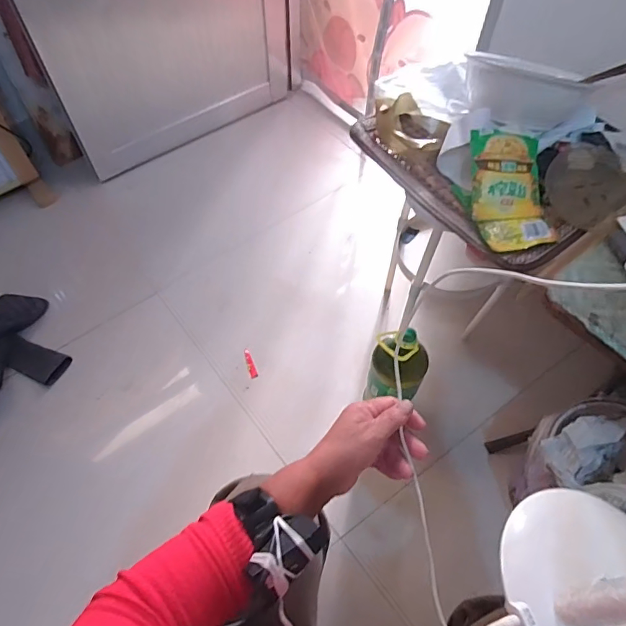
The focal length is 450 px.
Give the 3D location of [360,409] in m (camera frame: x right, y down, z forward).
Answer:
(0.047, 0.101, 0.459)

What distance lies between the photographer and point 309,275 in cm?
132.2

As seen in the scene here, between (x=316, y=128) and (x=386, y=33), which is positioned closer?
(x=386, y=33)

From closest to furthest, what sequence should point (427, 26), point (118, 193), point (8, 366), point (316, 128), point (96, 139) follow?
point (8, 366) → point (427, 26) → point (96, 139) → point (118, 193) → point (316, 128)

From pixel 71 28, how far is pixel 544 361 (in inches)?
57.60

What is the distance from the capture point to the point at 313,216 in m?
1.463

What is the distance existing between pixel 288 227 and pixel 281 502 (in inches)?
44.10

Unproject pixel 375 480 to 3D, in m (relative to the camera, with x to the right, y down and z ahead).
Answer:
(0.133, 0.368, 0.956)

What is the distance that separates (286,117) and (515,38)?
0.991 meters

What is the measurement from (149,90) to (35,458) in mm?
1184

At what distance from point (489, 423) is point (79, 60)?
1.450 metres

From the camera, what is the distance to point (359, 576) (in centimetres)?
83.2

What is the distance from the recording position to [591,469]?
0.751 meters

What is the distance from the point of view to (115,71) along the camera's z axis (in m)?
1.413

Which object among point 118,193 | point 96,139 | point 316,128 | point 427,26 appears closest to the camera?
point 427,26

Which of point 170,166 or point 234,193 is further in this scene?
point 234,193

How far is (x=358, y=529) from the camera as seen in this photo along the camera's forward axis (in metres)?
0.901

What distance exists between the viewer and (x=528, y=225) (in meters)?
0.716

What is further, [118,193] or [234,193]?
[234,193]

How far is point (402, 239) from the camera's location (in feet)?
3.538

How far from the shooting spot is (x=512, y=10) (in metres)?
1.009

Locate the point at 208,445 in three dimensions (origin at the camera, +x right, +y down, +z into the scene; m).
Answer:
(-0.228, 0.288, 0.934)

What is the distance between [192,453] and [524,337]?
2.665ft
